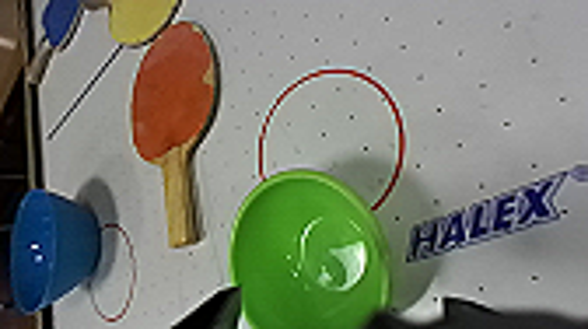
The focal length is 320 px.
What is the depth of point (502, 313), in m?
0.137
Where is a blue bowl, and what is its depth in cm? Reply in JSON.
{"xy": [57, 232], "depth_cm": 37.5}
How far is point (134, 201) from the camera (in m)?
0.405
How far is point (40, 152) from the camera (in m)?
0.645
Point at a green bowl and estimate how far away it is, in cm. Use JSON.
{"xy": [309, 257], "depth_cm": 23.1}
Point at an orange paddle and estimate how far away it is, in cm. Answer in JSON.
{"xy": [176, 82], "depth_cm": 35.7}
